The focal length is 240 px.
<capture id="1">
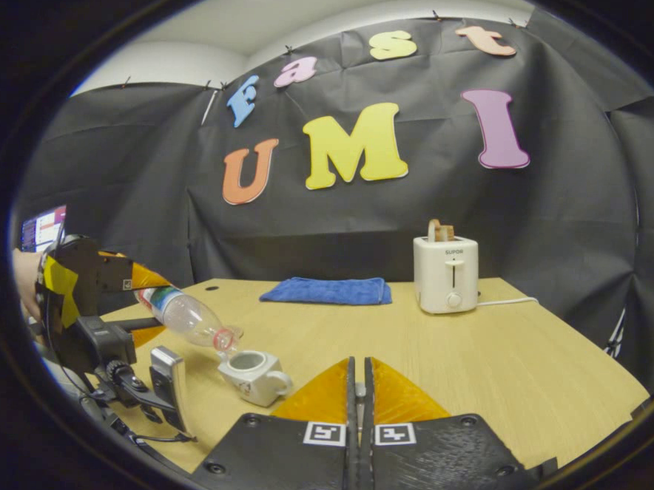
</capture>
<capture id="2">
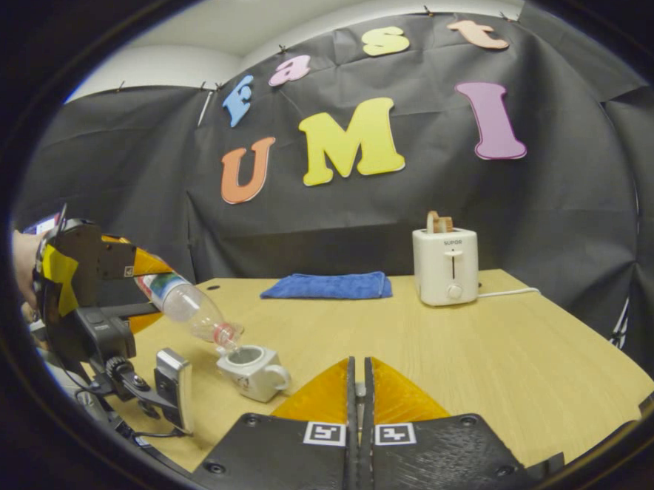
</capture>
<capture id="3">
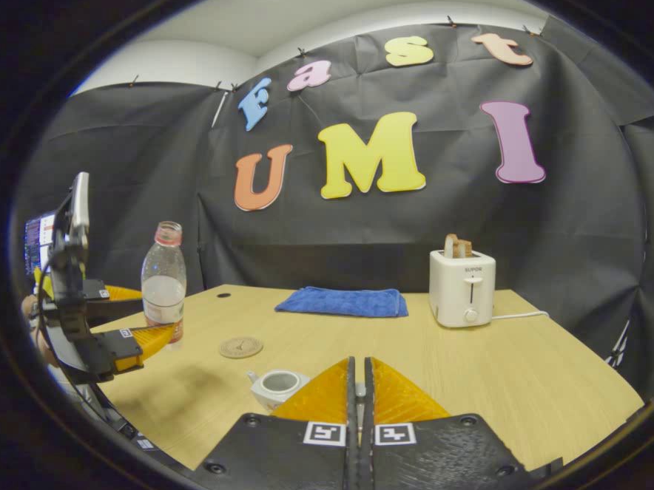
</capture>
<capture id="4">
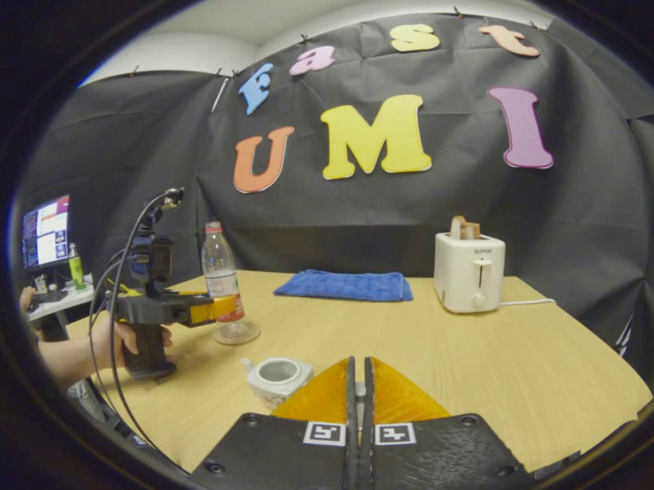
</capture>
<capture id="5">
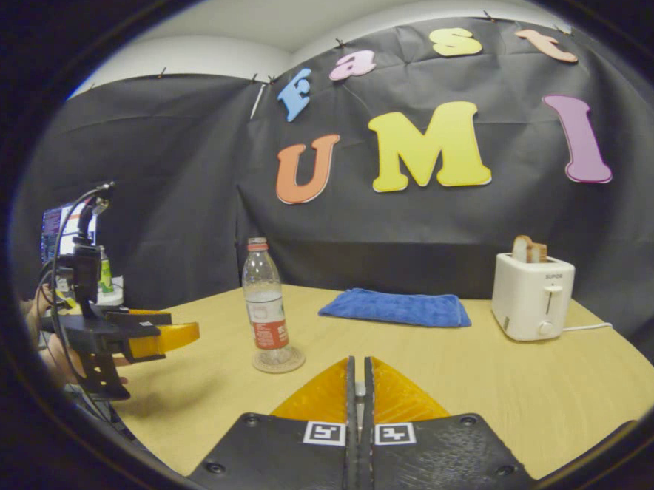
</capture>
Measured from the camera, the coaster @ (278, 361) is 34.2cm away.
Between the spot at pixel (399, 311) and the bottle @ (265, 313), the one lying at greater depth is the spot at pixel (399, 311).
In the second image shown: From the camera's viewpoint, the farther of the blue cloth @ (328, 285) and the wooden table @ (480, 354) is the blue cloth.
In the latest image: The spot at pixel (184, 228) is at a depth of 99.3cm.
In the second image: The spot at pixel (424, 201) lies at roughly 60.7cm from the camera.
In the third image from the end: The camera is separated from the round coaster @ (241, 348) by 41.1cm.
